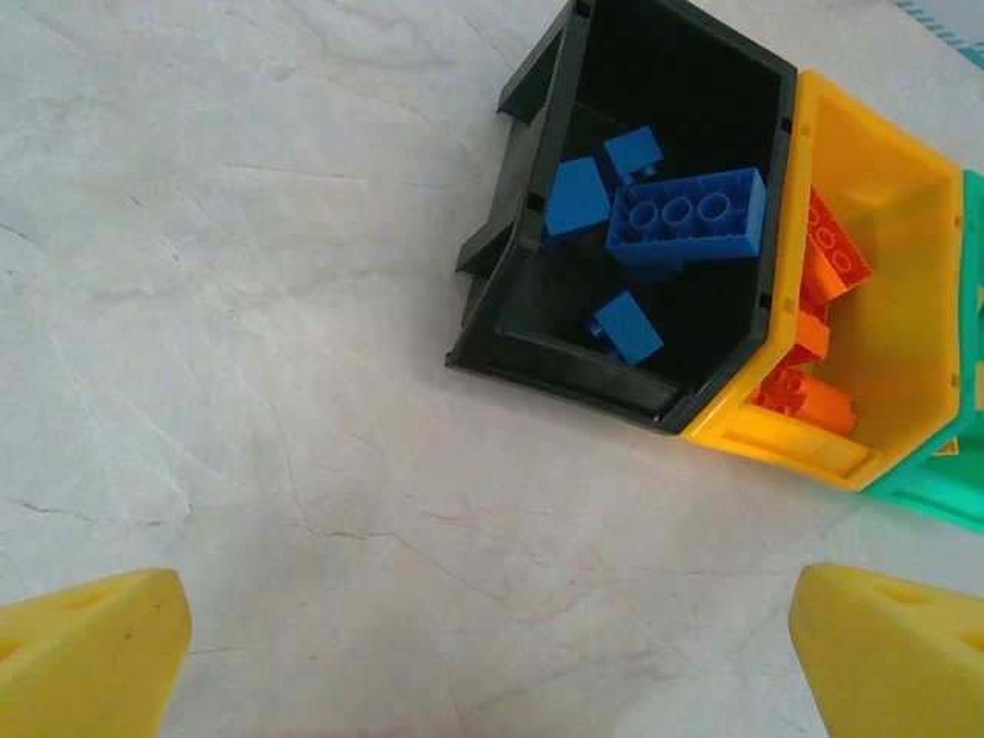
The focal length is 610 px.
> Looking from the camera, should the label 'the blue brick @ (631, 157) is on the left of the orange lego @ (835, 268)' be rejected?
no
> Measuring x from the photo's centre, increasing to the right, is the blue lego @ (704, 216)'s horizontal error negative or positive?
positive
